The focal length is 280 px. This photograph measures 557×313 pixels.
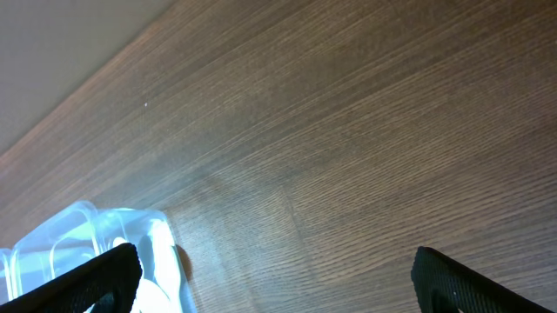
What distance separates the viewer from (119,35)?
1.280ft

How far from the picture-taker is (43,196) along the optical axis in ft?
1.450

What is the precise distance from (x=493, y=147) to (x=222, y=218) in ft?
0.841

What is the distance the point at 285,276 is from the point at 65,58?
414 mm

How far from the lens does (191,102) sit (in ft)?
1.132

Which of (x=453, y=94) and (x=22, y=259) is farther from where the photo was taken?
(x=22, y=259)

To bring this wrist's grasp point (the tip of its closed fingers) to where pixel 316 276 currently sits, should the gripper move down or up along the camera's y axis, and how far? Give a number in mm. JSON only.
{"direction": "down", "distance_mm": 77}

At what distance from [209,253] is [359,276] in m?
0.159

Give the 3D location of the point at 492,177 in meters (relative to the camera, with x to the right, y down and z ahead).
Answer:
(0.168, 0.017, 0.217)

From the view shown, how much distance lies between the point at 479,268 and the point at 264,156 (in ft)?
0.673

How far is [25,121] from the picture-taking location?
467 mm

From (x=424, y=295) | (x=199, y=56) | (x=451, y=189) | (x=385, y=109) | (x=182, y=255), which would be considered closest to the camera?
(x=424, y=295)

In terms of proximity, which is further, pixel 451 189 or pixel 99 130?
pixel 99 130

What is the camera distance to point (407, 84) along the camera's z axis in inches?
9.83

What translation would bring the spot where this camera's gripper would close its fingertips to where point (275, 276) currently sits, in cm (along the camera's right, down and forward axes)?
(0.0, 8.4, 18.1)

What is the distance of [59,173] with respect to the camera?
43.3 centimetres

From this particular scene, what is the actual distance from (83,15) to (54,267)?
30.5 centimetres

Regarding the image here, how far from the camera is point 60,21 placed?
0.342m

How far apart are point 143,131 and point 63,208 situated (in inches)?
7.38

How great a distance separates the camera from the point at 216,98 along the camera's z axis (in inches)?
13.02

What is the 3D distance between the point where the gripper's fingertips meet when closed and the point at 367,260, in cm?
17.9

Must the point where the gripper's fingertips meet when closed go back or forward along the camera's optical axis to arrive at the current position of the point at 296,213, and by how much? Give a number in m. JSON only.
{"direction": "forward", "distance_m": 0.180}

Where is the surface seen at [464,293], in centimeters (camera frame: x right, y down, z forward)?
(4.7, 3.5, 7.0)

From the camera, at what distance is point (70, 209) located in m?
0.260

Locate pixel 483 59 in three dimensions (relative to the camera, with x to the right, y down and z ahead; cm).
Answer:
(17.0, -7.9, 22.9)

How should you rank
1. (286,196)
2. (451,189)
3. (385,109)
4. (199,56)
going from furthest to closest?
(199,56) → (286,196) → (385,109) → (451,189)

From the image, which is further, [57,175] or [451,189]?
[57,175]
